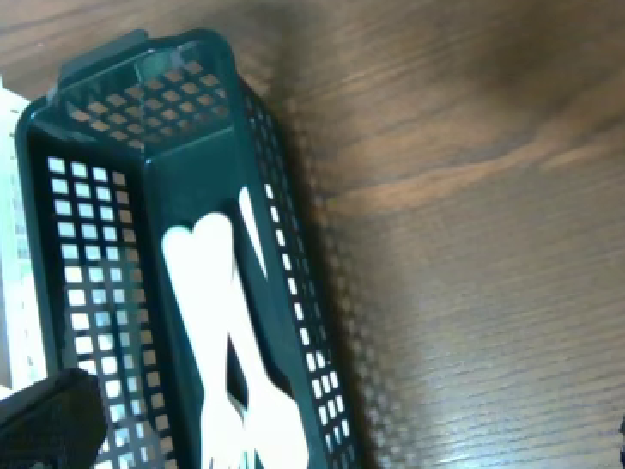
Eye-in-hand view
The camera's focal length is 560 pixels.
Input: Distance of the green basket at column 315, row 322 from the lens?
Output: 284 mm.
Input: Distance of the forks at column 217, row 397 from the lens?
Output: 319 mm.
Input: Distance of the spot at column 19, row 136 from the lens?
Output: 294 mm.
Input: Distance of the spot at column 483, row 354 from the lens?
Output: 283 mm.
